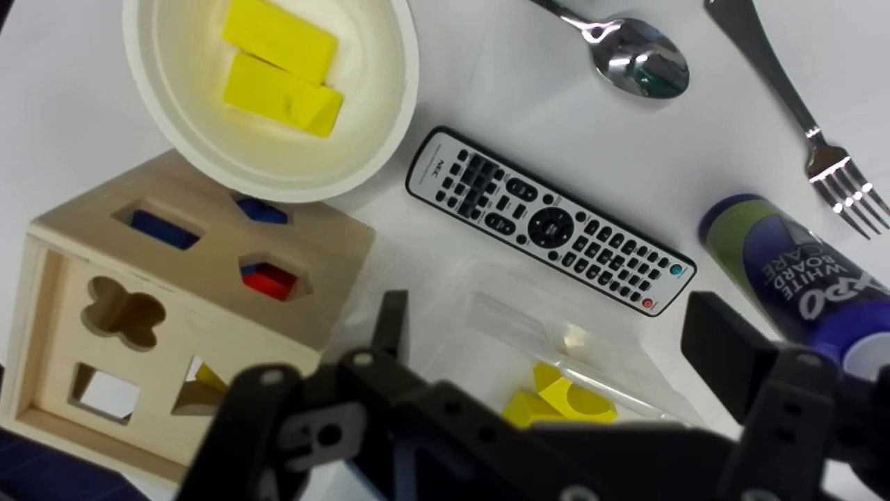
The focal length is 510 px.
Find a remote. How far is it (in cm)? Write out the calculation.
Position in the image: (480, 182)
Endpoints: (416, 154), (679, 293)
Apparent size = √((679 − 416)² + (293 − 154)²) = 297 px
Actual size ≈ 20.6 cm
Distance = focal length × actual size ÷ apparent size = 510 × 20.6 ÷ 297 = 35.4 cm
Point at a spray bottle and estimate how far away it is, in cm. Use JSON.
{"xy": [799, 271], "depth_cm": 25.4}
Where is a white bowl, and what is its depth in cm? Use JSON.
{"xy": [375, 149], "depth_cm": 28.5}
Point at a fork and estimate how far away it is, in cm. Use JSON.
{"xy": [786, 91], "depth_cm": 30.6}
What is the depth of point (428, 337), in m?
0.41
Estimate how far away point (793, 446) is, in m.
0.08
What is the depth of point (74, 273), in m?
0.24
